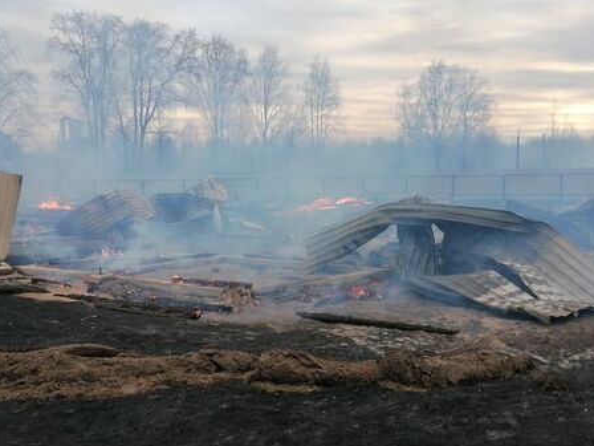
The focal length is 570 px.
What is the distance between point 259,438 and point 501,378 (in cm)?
304

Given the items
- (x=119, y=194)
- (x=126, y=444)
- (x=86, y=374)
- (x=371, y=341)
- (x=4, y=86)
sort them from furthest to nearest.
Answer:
(x=4, y=86)
(x=119, y=194)
(x=371, y=341)
(x=86, y=374)
(x=126, y=444)

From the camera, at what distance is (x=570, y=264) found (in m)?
10.5

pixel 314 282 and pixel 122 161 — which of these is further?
pixel 122 161

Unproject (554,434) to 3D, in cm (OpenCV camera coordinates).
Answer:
(225, 185, 475)

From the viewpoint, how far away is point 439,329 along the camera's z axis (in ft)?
28.3

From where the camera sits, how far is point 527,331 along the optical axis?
8638 mm

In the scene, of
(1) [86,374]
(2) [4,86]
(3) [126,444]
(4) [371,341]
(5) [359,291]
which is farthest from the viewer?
(2) [4,86]

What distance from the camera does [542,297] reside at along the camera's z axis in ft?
32.1

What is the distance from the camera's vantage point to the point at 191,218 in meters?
24.4

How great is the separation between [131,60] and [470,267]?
144ft

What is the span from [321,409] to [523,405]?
6.61ft

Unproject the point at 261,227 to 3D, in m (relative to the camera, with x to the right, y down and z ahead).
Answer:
(-1.62, 0.24, 27.01)

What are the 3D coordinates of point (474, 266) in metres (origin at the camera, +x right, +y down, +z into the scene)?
(3.82, 0.93, 11.94)

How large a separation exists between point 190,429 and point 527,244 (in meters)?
8.16

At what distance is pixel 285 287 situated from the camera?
12.4 metres

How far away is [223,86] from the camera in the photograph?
54.9m

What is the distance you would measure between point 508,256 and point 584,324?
92.1 inches

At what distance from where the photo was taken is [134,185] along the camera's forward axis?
4363 cm

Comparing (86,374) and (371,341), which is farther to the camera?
(371,341)

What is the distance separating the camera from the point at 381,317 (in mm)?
9721

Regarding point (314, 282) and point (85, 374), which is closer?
point (85, 374)

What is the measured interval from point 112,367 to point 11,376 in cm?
103
